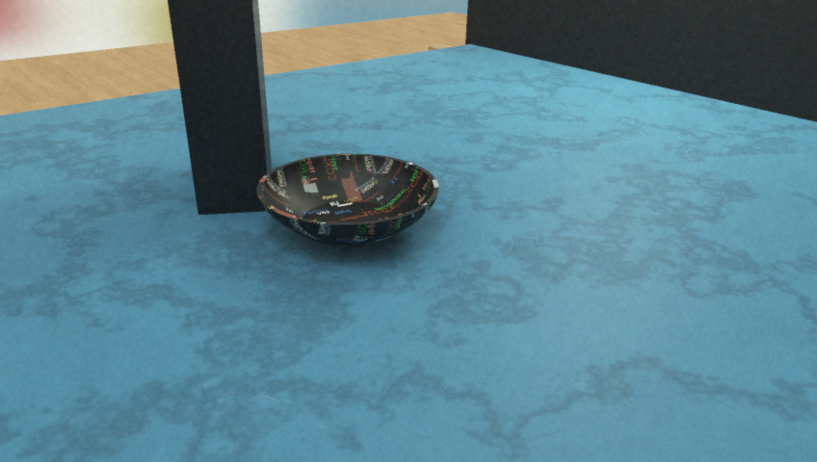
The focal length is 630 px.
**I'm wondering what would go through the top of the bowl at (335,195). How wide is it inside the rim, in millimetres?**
119 mm.

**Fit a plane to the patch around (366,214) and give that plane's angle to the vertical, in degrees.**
90°.

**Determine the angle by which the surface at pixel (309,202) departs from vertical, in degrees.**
55°.

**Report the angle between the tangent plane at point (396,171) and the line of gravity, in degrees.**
32°.

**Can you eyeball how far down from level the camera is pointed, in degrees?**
27°.

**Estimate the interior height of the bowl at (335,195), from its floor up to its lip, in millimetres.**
28 mm.

